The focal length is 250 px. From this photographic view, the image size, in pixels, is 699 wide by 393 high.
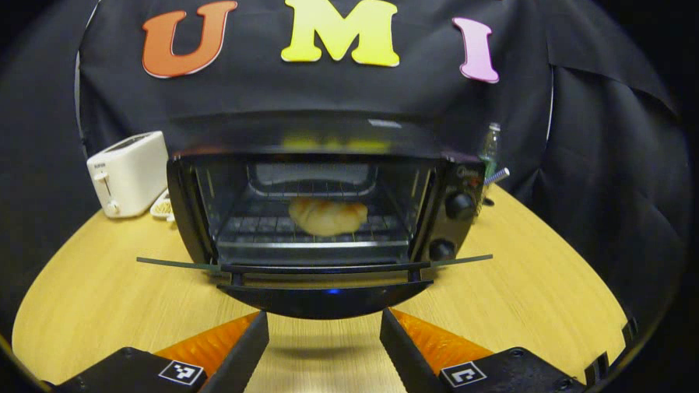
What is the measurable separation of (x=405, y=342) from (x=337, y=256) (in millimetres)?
186

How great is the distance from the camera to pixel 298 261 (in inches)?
10.80

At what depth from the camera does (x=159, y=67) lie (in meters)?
0.450

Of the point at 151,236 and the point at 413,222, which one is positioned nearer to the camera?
the point at 413,222

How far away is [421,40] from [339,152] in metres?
0.656

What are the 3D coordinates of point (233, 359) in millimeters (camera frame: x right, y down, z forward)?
(-49, 79, 76)

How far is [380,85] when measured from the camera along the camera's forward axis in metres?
0.627

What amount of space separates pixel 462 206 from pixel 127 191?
54.2 centimetres

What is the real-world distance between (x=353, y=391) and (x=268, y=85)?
707 millimetres

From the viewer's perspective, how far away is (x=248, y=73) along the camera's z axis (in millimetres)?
543

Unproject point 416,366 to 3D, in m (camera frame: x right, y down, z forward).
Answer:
(0.030, 0.081, 0.079)

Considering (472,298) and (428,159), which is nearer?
(428,159)

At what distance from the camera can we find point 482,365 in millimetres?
63

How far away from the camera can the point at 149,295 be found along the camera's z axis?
8.58 inches

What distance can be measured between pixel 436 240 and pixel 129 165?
52.9cm

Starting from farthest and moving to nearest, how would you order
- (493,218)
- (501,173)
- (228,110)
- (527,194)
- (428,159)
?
(527,194) → (228,110) → (493,218) → (501,173) → (428,159)

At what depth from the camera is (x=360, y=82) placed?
615 millimetres

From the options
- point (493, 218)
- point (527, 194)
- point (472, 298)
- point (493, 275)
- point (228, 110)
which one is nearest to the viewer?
point (472, 298)

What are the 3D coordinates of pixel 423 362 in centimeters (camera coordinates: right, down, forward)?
(3.3, 7.8, 7.9)

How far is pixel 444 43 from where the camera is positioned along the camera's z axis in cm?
58.7

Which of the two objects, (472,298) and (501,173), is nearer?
(472,298)

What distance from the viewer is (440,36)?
1.890 feet

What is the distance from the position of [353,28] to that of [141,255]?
0.771m
